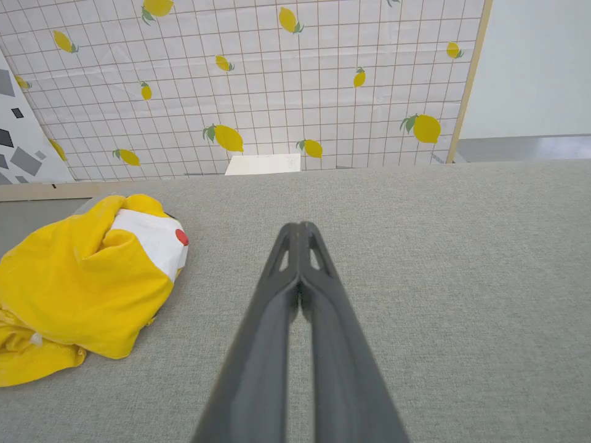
- Please tell me the depth of the garment at (73, 288) as seen from the camera. (Unit: inches)
- 8.7 inches
- Between the point at (236, 50) and the point at (32, 305), which is further from where the shot was taken?
- the point at (236, 50)
- Which of the two, the point at (61, 359) or the point at (491, 241), is further from the camera?
- the point at (491, 241)
- please estimate depth for the point at (522, 85)
(Unit: inches)
- 37.4 inches
- Quick one: depth of the point at (417, 61)? (Unit: inches)
- 29.8 inches
